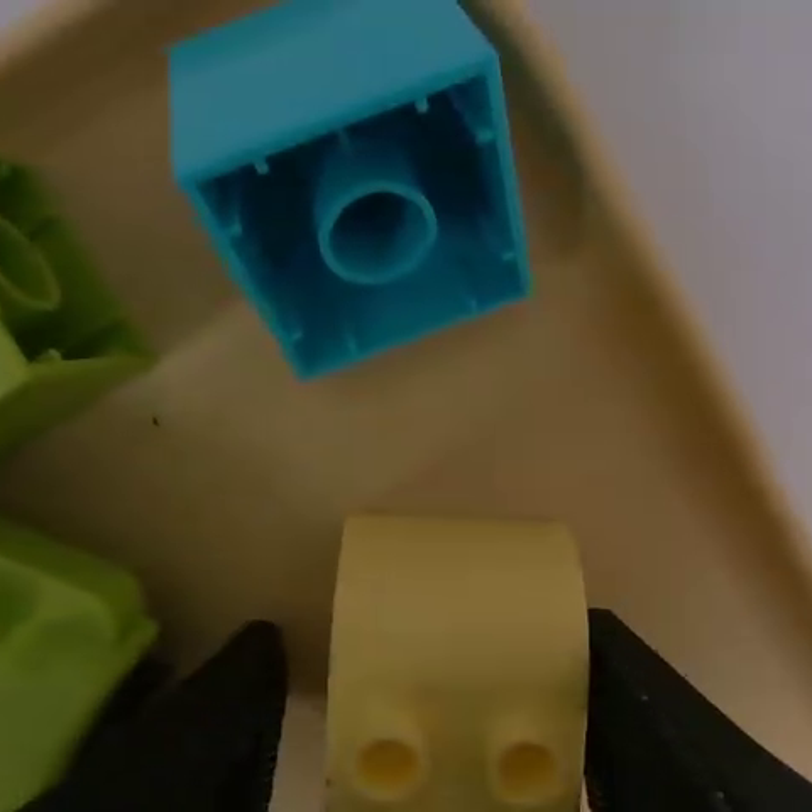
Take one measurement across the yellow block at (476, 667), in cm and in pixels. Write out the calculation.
Physical size ≈ 3.2 cm
Endpoints: (328, 663), (587, 671)
Size in the image = √((587 − 328)² + (671 − 663)²) = 259 px
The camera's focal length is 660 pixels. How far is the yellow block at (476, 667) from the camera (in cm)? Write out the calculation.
Distance = focal length × physical size ÷ size in the image = 660 × 3.2 ÷ 259 = 8.2 cm
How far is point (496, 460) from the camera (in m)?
0.098
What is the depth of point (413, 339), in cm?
8.7
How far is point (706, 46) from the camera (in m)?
0.094
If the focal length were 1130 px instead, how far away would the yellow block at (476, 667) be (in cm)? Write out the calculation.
Distance = focal length × physical size ÷ size in the image = 1130 × 3.2 ÷ 259 = 14.0 cm
